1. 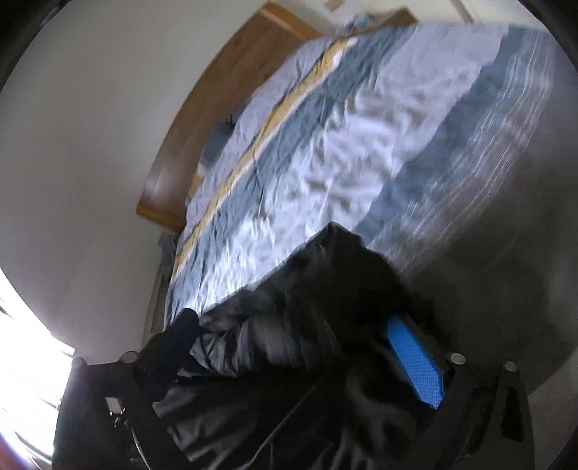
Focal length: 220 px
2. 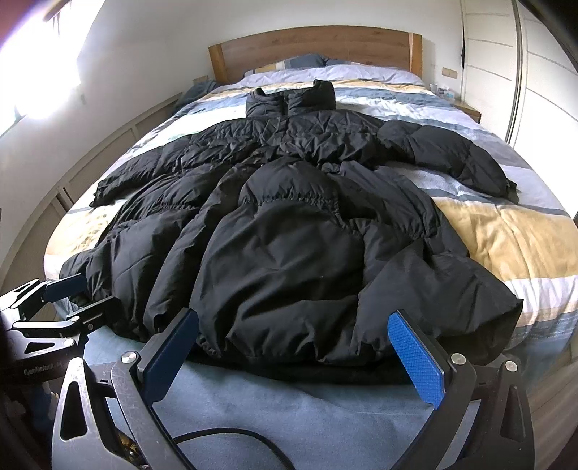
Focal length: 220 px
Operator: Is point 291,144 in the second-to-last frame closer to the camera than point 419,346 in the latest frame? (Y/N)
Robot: N.
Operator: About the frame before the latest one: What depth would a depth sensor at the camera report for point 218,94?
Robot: 111.1cm.
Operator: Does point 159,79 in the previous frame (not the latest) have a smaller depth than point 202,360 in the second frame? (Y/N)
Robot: N.
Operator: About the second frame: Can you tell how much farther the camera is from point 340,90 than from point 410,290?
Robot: 80.9cm.
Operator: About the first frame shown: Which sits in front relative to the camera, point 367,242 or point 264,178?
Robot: Point 367,242.
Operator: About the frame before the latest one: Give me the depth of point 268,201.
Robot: 50.9cm.
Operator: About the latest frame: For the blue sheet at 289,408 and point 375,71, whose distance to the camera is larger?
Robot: Point 375,71.
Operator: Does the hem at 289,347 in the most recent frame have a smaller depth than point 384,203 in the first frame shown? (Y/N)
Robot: Y.
